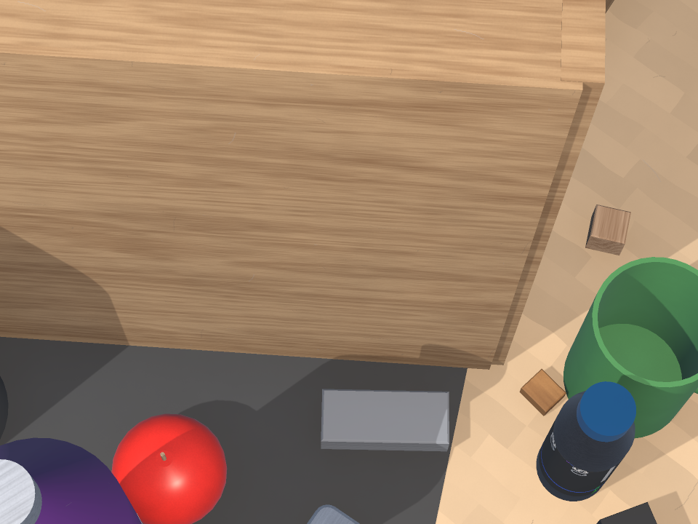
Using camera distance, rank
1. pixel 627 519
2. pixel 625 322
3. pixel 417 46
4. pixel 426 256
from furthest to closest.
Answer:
pixel 625 322 > pixel 627 519 > pixel 426 256 > pixel 417 46

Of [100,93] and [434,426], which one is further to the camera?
[434,426]

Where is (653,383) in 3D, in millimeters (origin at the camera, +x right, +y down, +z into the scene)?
(167, 66, 846)

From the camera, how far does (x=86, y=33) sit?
617 millimetres

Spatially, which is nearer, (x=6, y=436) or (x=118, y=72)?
(x=118, y=72)

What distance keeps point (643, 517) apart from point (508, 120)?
0.35 meters

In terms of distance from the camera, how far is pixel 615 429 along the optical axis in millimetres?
818

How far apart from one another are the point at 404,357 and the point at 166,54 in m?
0.39

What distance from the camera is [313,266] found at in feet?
2.67

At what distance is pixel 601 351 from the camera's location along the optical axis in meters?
0.85

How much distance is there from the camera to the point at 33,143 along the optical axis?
69.2 centimetres

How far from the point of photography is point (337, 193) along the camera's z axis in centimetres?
72.2

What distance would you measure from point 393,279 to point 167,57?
25.0 centimetres

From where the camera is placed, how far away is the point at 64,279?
2.824ft

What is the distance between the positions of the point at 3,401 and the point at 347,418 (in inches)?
8.29

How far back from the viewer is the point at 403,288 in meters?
0.84

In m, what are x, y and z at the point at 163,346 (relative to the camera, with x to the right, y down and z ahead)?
(-0.116, 0.053, 0.967)
